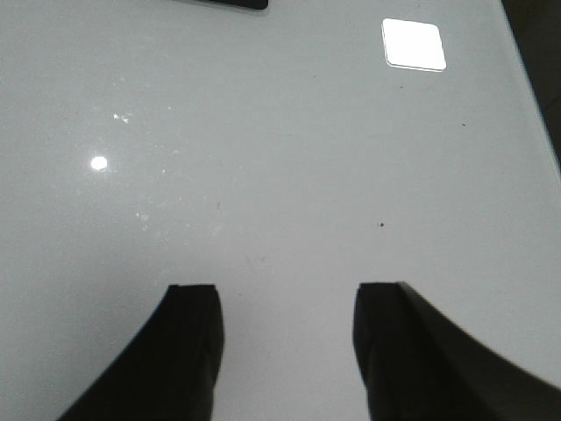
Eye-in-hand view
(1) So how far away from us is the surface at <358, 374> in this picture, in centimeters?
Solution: 33.3
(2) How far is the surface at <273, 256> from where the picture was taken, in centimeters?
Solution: 36.6
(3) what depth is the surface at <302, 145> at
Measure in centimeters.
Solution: 42.3
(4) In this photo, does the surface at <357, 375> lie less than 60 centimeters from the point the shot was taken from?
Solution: Yes
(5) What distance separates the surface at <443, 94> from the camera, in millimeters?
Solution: 483
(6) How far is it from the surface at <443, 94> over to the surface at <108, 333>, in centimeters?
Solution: 41.1
